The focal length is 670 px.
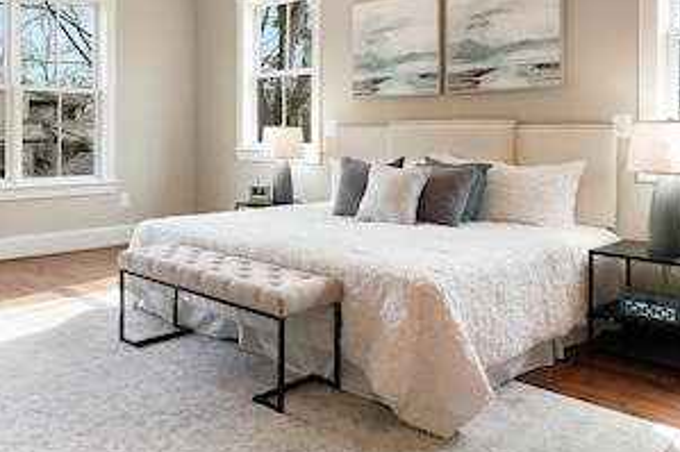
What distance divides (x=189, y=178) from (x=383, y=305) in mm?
4520

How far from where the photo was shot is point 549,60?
14.4 ft

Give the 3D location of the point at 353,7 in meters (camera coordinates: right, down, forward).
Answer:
(0.09, -1.75, 5.28)

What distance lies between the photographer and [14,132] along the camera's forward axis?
5.38 m

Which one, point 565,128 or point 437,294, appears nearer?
point 437,294

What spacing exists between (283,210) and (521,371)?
5.85 ft

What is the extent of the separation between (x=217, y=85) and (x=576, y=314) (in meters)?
4.13

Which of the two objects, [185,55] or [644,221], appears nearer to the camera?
[644,221]

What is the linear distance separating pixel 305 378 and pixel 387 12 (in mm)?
3049

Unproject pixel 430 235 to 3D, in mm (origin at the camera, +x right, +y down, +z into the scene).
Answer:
(442, 30, 3634)

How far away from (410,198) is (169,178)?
3.44 metres

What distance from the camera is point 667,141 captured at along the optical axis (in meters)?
3.52

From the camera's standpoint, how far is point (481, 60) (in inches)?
183

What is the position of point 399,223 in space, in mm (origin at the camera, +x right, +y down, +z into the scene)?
(310, -29, 3968)

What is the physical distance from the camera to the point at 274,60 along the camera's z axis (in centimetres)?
612

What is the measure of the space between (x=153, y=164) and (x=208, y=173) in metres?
0.57

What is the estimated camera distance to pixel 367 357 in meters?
2.83

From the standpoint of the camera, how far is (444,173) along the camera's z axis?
13.3 ft

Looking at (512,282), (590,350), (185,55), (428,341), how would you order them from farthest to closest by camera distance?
(185,55)
(590,350)
(512,282)
(428,341)

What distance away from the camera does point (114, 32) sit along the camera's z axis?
598 cm

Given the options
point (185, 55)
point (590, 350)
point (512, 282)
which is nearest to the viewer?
point (512, 282)

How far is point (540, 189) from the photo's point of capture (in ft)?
13.5

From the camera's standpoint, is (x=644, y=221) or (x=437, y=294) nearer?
(x=437, y=294)
